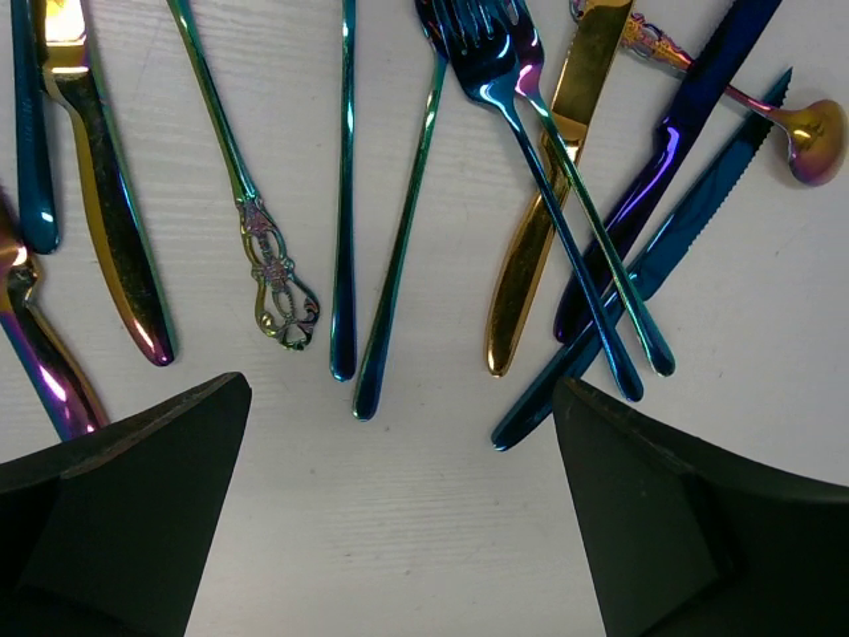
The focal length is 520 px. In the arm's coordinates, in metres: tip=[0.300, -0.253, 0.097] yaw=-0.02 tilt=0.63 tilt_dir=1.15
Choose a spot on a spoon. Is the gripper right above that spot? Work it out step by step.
Spoon: pixel (815, 129)
Spot straight below the gripper: (357, 314)
Gap right in the picture ~ 0.203 m
Gap up in the picture ~ 0.077 m
Picture right, in the arm's axes = (cos(yaw), sin(yaw)) = (cos(-0.02), sin(-0.02)) = (1.000, -0.020)
Picture up, in the arm's axes = (-sin(yaw), cos(yaw)) = (0.020, 1.000)
Move = gap right * picture right + gap up * picture up = 0.203 * (1.000, -0.020) + 0.077 * (0.020, 1.000) = (0.205, 0.073) m
New position = tip + move = (0.300, -0.253) + (0.205, 0.073) = (0.505, -0.180) m
Distance to move = sqrt(0.205**2 + 0.073**2) = 0.218 m
Lined up (within 0.02 m)? 0.218 >= 0.02, so no
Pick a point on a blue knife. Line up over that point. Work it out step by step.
Blue knife: pixel (703, 199)
Spot straight below the gripper: (357, 314)
Gap right in the picture ~ 0.160 m
Gap up in the picture ~ 0.046 m
Picture right, in the arm's axes = (cos(yaw), sin(yaw)) = (cos(-0.02), sin(-0.02)) = (1.000, -0.020)
Picture up, in the arm's axes = (-sin(yaw), cos(yaw)) = (0.020, 1.000)
Move = gap right * picture right + gap up * picture up = 0.160 * (1.000, -0.020) + 0.046 * (0.020, 1.000) = (0.161, 0.043) m
New position = tip + move = (0.300, -0.253) + (0.161, 0.043) = (0.461, -0.210) m
Distance to move = sqrt(0.161**2 + 0.043**2) = 0.167 m
Lined up before the move (within 0.02 m)? 0.167 >= 0.02, so no
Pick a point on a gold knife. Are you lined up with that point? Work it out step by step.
Gold knife: pixel (590, 56)
Spot straight below the gripper: (357, 314)
Gap right in the picture ~ 0.094 m
Gap up in the picture ~ 0.102 m
Picture right, in the arm's axes = (cos(yaw), sin(yaw)) = (cos(-0.02), sin(-0.02)) = (1.000, -0.020)
Picture up, in the arm's axes = (-sin(yaw), cos(yaw)) = (0.020, 1.000)
Move = gap right * picture right + gap up * picture up = 0.094 * (1.000, -0.020) + 0.102 * (0.020, 1.000) = (0.096, 0.100) m
New position = tip + move = (0.300, -0.253) + (0.096, 0.100) = (0.396, -0.153) m
Distance to move = sqrt(0.096**2 + 0.100**2) = 0.139 m
Lined up (within 0.02 m)? 0.139 >= 0.02, so no
